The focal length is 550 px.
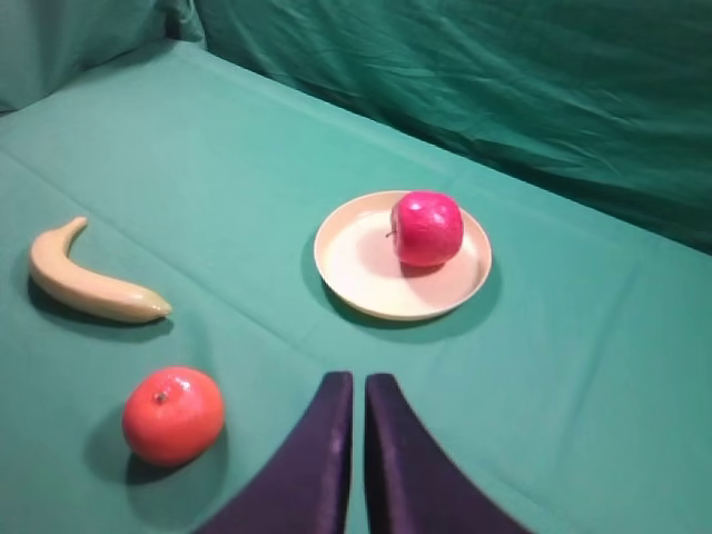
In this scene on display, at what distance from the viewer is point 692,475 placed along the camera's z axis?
0.427 meters

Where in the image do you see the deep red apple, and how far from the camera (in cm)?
(425,228), 52.4 cm

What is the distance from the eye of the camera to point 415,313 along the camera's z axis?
0.531 metres

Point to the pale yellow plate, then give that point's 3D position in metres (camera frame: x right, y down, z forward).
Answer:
(356,261), at (0.002, 0.004, 0.586)

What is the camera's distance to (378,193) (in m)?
0.638

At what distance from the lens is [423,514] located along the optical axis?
0.069m

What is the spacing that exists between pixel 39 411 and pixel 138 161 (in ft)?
1.163

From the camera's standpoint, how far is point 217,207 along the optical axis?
656 mm

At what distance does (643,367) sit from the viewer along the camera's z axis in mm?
495

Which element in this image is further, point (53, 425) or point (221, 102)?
point (221, 102)

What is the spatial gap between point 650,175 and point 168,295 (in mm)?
537

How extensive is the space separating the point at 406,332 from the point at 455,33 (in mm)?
373

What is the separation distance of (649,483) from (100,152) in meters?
0.713

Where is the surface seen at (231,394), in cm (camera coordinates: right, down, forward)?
(-10.7, 11.9, 48.2)

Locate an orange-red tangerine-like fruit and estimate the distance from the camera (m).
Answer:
(171, 414), 0.409 m

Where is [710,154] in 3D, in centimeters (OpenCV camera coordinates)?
(36.2, -10.6, 56.4)

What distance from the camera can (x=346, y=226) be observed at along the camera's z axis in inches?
24.42

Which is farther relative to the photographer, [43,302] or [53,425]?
[43,302]

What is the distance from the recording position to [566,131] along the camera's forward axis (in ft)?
2.120

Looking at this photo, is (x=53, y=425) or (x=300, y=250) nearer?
(x=53, y=425)

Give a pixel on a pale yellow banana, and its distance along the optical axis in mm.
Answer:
(89, 283), 523 mm
